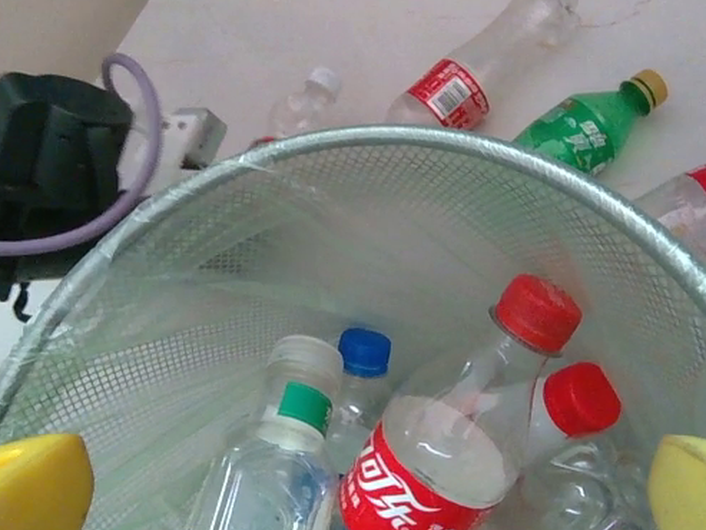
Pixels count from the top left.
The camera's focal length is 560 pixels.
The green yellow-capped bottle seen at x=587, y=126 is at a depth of 41 centimeters.
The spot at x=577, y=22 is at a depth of 50 centimeters.
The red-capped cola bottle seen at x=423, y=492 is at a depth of 22 centimeters.
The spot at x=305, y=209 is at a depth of 24 centimeters.
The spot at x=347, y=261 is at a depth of 28 centimeters.
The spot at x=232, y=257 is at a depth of 26 centimeters.
